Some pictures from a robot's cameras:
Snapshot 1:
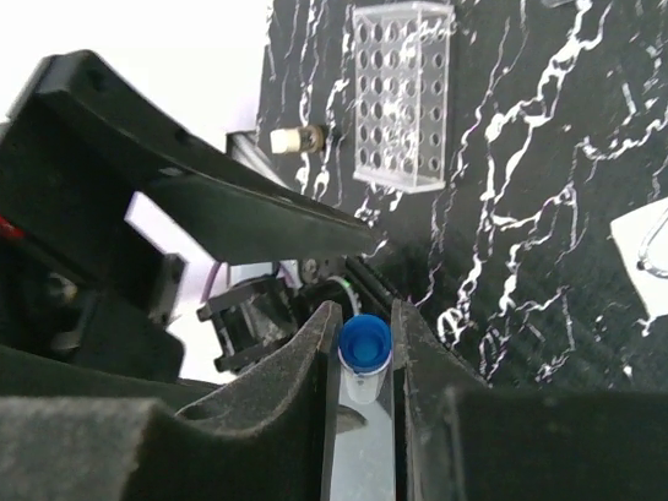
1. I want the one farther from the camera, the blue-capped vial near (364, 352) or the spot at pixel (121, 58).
The spot at pixel (121, 58).
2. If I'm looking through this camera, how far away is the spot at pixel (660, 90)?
25.7 centimeters.
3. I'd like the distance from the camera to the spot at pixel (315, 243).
21.5 centimeters.
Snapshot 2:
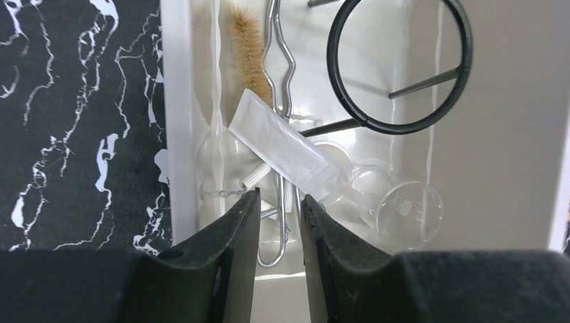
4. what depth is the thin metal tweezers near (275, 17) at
25.8 centimeters.
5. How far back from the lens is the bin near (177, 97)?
12.3 centimeters.
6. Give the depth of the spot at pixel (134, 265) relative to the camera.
3.4 centimeters.
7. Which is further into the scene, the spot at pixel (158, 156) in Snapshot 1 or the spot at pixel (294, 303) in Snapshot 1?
The spot at pixel (294, 303) in Snapshot 1.
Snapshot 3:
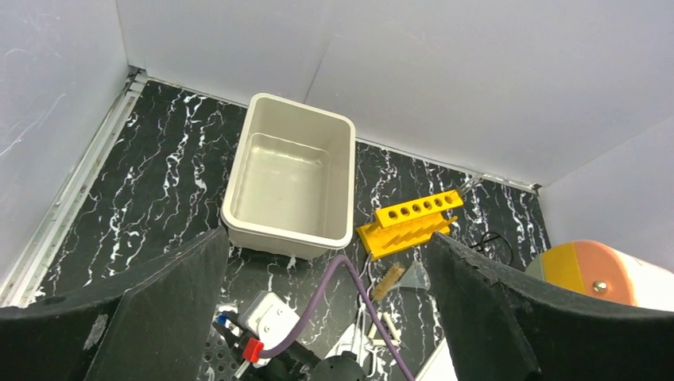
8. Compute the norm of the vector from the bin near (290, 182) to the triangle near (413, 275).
33.4 centimeters.
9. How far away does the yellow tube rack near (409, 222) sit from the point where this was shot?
74.8 centimeters.
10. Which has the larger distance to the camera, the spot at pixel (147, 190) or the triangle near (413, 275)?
The triangle near (413, 275).
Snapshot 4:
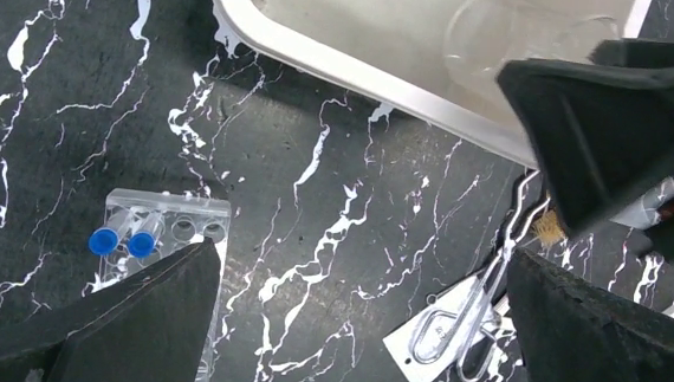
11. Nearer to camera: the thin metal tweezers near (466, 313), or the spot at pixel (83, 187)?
The spot at pixel (83, 187).
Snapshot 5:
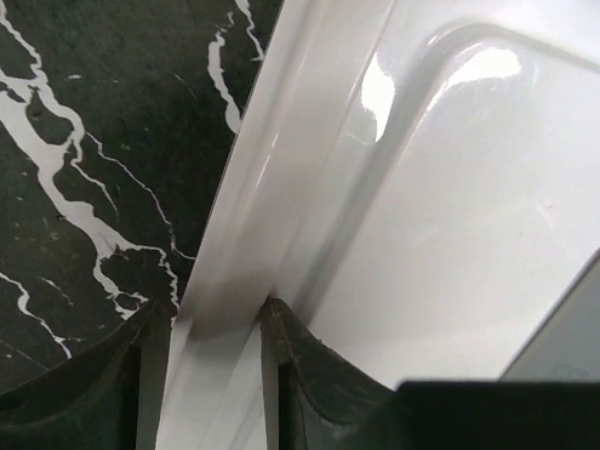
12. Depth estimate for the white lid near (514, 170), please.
13.0 centimeters.
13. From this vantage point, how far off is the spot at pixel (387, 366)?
16.0 centimeters.
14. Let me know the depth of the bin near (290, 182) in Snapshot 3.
74.9 centimeters.
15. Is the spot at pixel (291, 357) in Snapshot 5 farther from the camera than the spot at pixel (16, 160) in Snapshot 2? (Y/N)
N.
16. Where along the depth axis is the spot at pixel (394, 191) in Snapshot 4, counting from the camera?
40.1 centimeters.
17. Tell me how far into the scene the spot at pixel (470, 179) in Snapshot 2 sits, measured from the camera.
22.4 centimeters.
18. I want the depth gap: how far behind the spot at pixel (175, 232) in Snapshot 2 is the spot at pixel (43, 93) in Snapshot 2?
10.9 centimeters.
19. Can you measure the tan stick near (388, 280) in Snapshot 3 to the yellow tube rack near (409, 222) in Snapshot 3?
13.5 centimeters.
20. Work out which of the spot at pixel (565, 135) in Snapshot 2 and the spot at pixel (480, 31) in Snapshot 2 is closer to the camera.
The spot at pixel (565, 135) in Snapshot 2.
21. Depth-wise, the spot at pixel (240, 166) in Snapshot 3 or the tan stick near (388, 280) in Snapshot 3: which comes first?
The spot at pixel (240, 166) in Snapshot 3.
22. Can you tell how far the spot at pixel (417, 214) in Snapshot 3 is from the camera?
71.8 centimeters.
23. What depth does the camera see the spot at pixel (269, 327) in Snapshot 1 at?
46.6 centimeters.
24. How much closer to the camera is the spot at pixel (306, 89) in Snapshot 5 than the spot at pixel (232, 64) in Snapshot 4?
23.4 centimeters.
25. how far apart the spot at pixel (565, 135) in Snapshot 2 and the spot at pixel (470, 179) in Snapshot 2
6.9 centimeters.
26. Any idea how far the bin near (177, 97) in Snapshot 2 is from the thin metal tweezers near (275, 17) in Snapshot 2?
17.0 centimeters.
